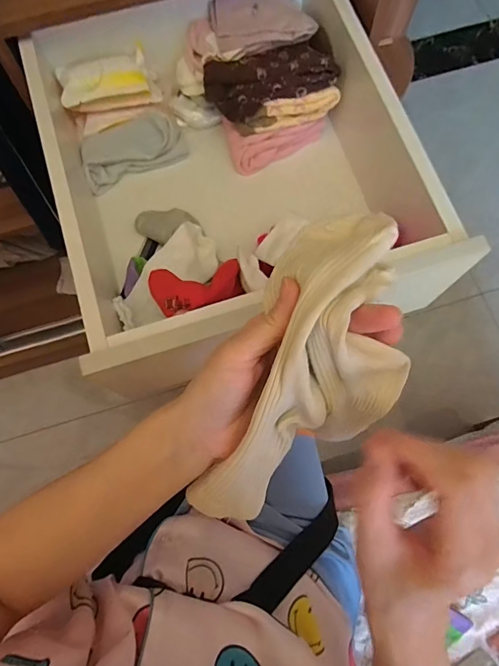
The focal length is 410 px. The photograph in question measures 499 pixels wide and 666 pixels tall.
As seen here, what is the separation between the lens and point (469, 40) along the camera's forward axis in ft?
5.836

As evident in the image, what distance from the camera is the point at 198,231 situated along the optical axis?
551 mm

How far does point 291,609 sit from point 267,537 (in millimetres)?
72

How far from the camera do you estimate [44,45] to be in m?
0.553

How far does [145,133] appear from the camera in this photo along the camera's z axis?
586mm

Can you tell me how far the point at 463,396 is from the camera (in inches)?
46.95

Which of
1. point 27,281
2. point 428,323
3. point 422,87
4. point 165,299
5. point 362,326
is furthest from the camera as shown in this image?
point 422,87

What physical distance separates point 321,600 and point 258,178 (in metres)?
0.547

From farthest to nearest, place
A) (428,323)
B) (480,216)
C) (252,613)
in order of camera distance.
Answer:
(480,216), (428,323), (252,613)

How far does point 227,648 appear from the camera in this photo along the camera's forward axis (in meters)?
0.303

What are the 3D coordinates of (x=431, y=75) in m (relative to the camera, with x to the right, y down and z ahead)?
(0.712, -1.002, 1.685)

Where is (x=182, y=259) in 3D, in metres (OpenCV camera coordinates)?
(-0.082, -0.088, 0.499)

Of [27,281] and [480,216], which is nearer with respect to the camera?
[27,281]

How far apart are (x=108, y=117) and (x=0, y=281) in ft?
2.377

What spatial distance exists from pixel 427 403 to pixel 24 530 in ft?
3.927

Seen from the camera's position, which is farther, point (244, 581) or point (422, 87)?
point (422, 87)

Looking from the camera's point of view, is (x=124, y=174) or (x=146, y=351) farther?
(x=124, y=174)

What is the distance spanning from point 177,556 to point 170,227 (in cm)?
39.9

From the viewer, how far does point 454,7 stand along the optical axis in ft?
6.014

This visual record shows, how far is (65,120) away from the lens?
58.6 cm

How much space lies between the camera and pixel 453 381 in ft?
3.992

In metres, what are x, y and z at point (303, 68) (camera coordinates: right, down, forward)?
(0.068, -0.337, 0.546)

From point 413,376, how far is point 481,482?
46.26 inches
